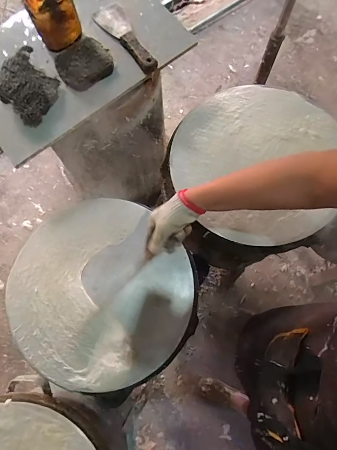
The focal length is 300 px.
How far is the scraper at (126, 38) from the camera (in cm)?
66.7
